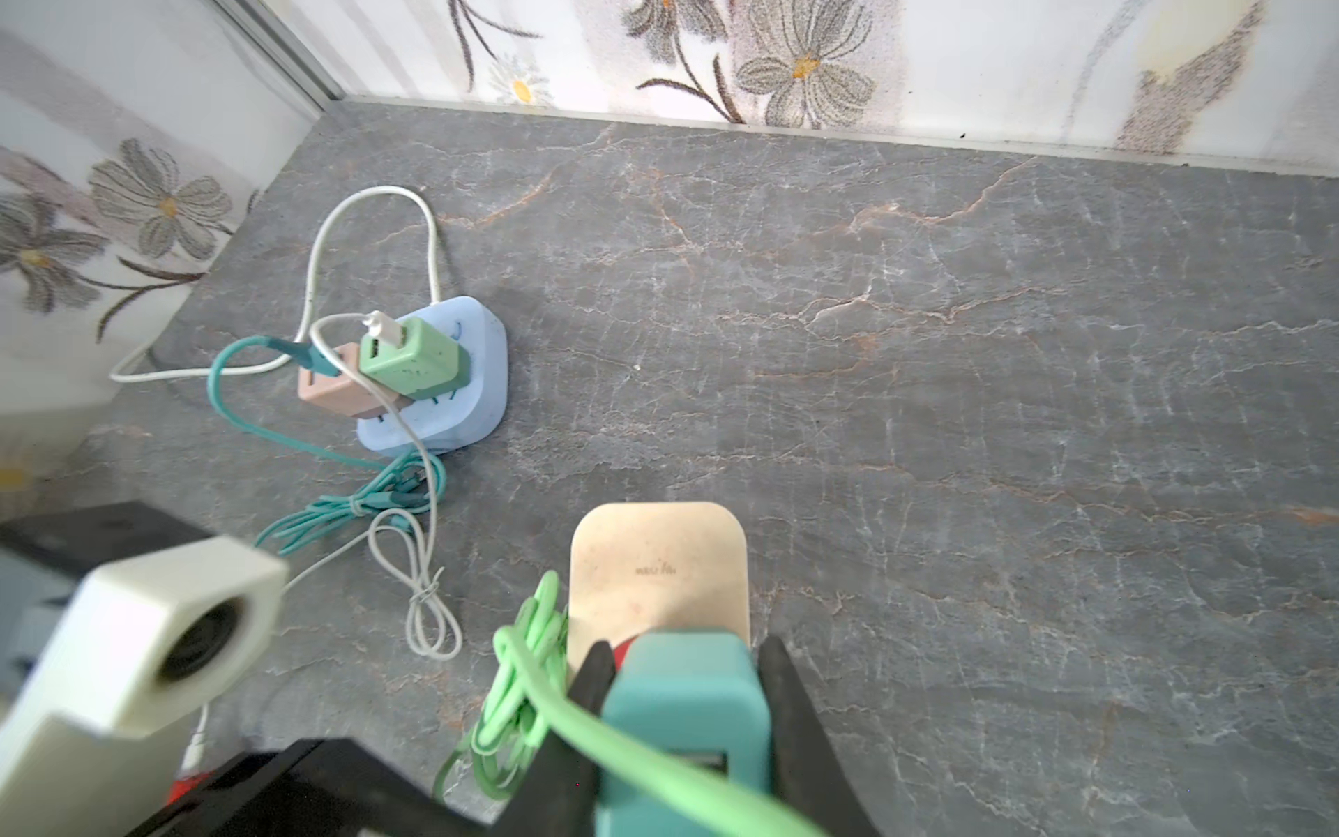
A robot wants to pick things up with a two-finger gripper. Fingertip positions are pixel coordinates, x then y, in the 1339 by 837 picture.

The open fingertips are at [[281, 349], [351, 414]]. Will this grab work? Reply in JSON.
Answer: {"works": true}

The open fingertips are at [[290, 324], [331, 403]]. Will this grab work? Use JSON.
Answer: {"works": true}

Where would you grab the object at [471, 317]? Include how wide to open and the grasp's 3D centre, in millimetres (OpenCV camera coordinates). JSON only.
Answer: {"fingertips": [[298, 415], [413, 289]], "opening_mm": 90, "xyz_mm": [-184, -29, 269]}

